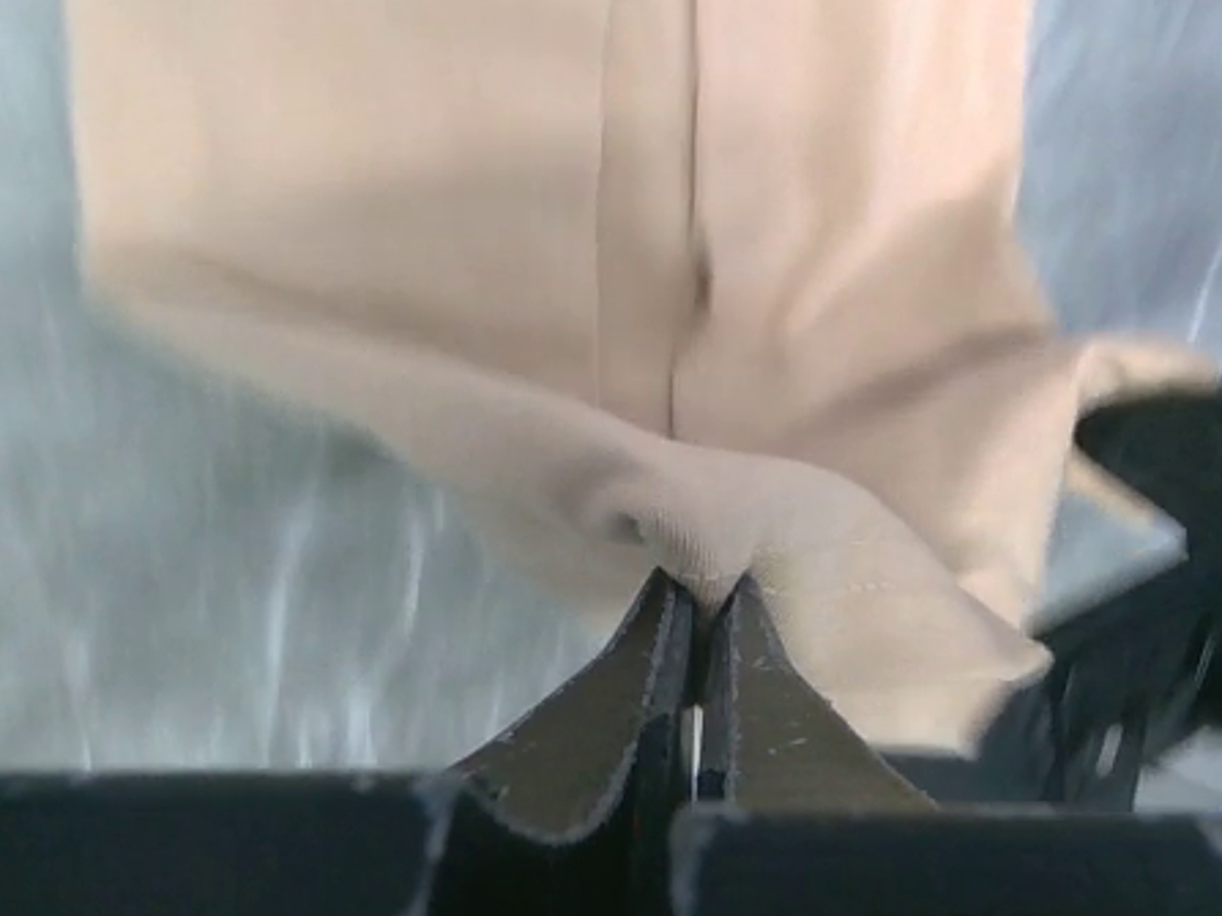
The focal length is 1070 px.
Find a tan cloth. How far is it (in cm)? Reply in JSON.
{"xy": [569, 146], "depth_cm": 23.9}
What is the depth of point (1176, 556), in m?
0.425
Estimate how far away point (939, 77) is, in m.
0.290
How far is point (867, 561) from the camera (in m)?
0.161
